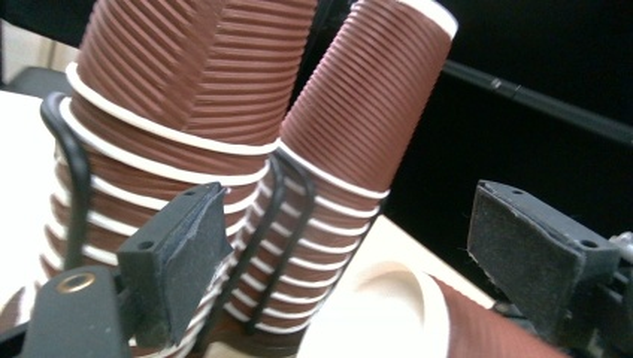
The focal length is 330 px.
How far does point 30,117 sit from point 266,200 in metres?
0.343

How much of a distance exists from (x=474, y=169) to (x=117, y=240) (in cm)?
114.2

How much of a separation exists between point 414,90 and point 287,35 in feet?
0.305

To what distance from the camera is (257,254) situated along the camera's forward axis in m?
0.206

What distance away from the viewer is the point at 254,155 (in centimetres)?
13.6

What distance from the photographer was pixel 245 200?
147 millimetres

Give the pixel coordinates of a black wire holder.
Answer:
(78,179)

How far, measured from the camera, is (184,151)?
114 millimetres

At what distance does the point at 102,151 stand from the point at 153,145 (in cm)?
1.7

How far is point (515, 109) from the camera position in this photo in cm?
102.8

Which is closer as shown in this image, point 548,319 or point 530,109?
point 548,319

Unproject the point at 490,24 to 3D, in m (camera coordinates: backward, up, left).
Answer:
(-1.070, 0.516, -0.578)

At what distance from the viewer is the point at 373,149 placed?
187mm

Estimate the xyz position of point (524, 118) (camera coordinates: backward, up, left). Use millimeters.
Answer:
(-1014, 191, -655)

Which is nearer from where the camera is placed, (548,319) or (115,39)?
(548,319)

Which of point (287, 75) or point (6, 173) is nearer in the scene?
point (287, 75)

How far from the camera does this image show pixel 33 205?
9.66 inches

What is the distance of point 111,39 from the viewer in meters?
0.106
